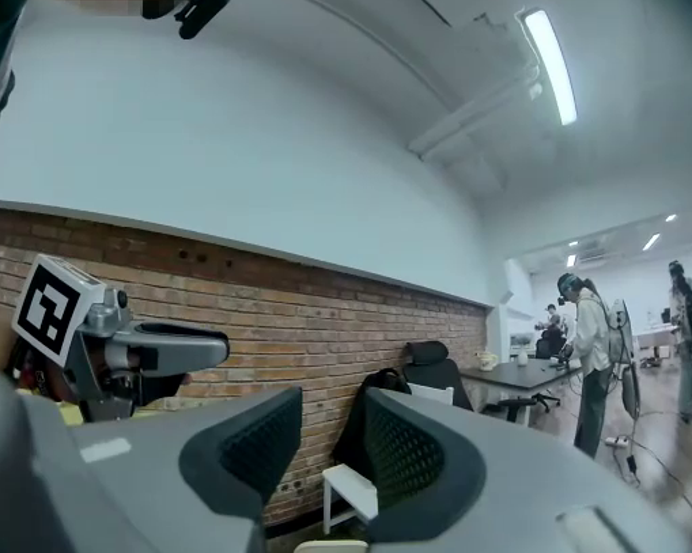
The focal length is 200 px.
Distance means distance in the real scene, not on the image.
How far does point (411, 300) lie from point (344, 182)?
0.944 metres

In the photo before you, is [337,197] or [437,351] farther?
[437,351]

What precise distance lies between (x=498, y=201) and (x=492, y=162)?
627mm

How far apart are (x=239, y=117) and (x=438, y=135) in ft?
5.325

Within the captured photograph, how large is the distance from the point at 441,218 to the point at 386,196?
2.547ft

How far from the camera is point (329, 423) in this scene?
2.920 ft

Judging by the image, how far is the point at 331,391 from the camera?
93.9 cm

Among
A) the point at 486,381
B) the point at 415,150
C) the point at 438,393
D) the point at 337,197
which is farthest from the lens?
the point at 415,150

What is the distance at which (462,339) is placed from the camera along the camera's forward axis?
6.366 ft

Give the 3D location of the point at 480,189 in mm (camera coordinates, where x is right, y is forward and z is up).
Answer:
(1972, 2618, 1292)

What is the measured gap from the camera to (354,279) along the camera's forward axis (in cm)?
118.8

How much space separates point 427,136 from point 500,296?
2.160m

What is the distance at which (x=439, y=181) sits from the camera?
80.35 inches

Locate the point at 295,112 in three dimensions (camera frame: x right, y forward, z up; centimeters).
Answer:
(-28.7, 102.6, 98.5)

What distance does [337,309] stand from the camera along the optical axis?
1.079 metres

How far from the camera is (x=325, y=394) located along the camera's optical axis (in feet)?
3.016

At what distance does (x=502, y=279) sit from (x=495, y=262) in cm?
24.7

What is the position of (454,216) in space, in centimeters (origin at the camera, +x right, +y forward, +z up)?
(118.5, 207.2, 66.1)

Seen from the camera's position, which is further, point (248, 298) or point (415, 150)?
point (415, 150)

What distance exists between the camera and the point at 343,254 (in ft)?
3.296

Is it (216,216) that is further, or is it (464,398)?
(464,398)

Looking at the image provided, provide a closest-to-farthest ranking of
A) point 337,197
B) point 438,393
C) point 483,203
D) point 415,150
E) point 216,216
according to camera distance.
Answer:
point 216,216, point 438,393, point 337,197, point 415,150, point 483,203

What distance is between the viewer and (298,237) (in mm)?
873
